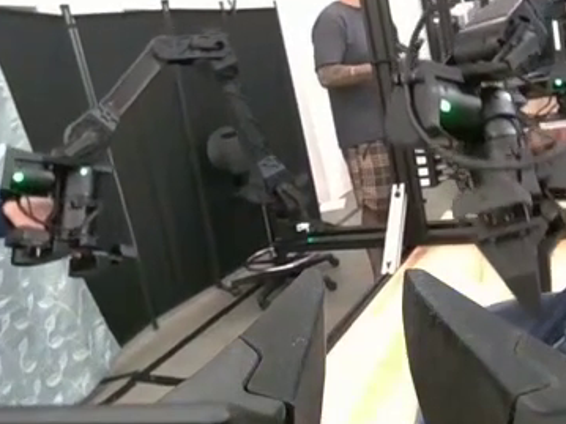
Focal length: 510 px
Which of the spot at (19, 96) and the spot at (284, 338) is the camera farther from?
the spot at (19, 96)
If I'm looking through this camera, how far away is the spot at (117, 286)?
280 centimetres
What's the length of the vector from the spot at (164, 256) to the spot at (549, 199)?
282 centimetres
What's the distance to the spot at (164, 256) from the camera position?
308 centimetres
